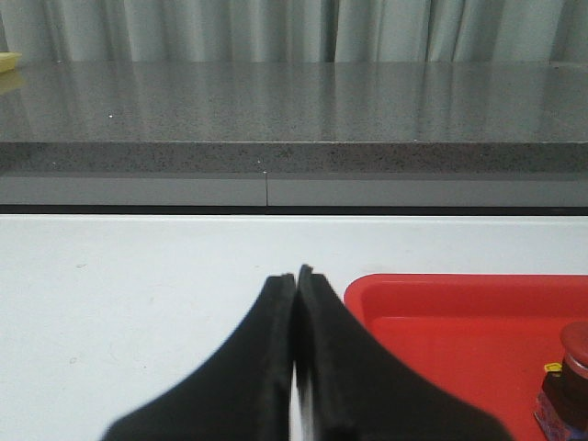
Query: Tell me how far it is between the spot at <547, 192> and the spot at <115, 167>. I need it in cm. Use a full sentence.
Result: From the spot at <547, 192> to the spot at <115, 167> it is 52.6 cm.
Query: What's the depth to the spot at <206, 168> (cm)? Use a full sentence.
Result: The depth of the spot at <206, 168> is 54.7 cm.
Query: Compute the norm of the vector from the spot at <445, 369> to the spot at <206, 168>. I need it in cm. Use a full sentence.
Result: The 3D distance between the spot at <445, 369> and the spot at <206, 168> comes to 34.5 cm.
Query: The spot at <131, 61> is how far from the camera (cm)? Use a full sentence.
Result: Measured from the camera, the spot at <131, 61> is 112.8 cm away.
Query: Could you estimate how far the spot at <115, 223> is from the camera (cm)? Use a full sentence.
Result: The spot at <115, 223> lies at roughly 55.5 cm from the camera.
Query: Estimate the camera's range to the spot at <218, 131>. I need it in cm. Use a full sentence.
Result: The z-distance from the camera to the spot at <218, 131> is 57.2 cm.
